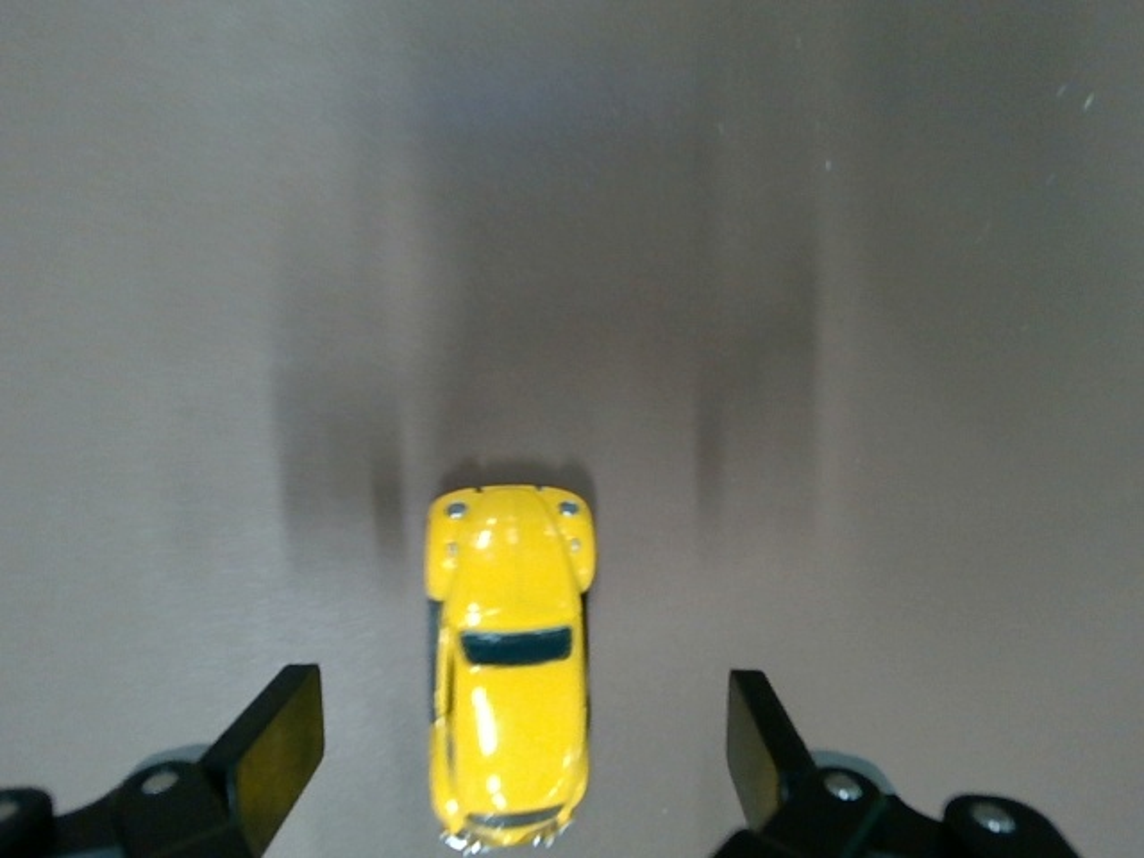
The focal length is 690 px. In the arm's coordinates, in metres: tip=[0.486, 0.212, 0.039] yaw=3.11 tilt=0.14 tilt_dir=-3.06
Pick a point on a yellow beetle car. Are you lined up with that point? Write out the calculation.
Yellow beetle car: at (510, 549)
Where the gripper would land: (526, 659)
Gap right in the image ≈ -0.003 m
Gap up in the image ≈ 0.027 m
Image right, in the arm's axes = (cos(yaw), sin(yaw)) = (cos(3.11), sin(3.11)) = (-1.000, 0.032)
Image up, in the arm's axes = (-sin(yaw), cos(yaw)) = (-0.032, -1.000)
Move = gap right × image right + gap up × image up = -0.003 × (-1.000, 0.032) + 0.027 × (-0.032, -1.000) = (0.002, -0.027) m
Target = tip + move = (0.486, 0.212) + (0.002, -0.027) = (0.488, 0.185) m
Length of the move = √(0.002² + (-0.027)²) = 0.027 m
Lined up (within 0.02 m)? 0.027 ≥ 0.02, so no
